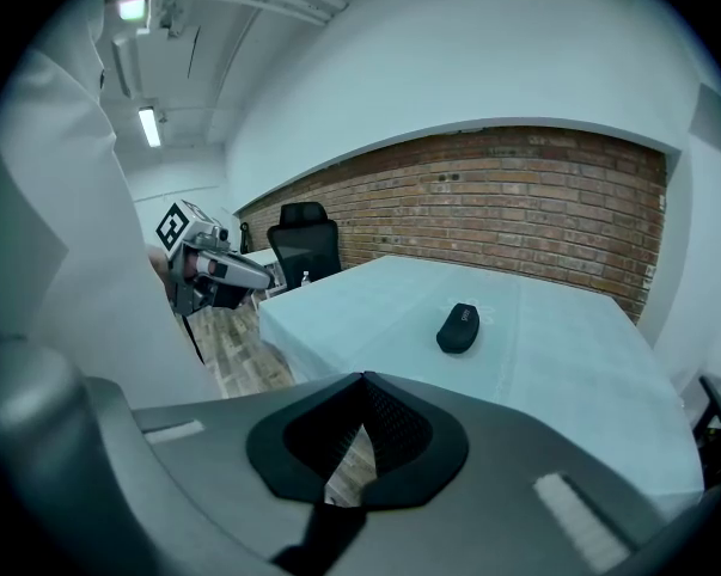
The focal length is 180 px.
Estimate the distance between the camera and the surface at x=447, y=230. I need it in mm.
Approx. 832 mm.
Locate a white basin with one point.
No white basin in this image.
